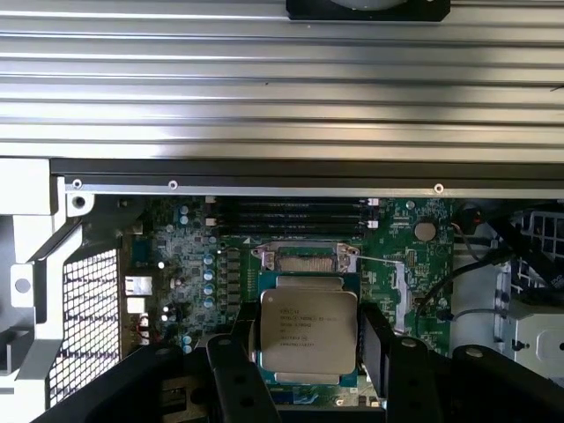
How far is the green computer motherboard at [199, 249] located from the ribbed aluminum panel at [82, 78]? 8.1 in
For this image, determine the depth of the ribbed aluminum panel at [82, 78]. 13.3 in
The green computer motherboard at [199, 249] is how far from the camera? 13.2 in
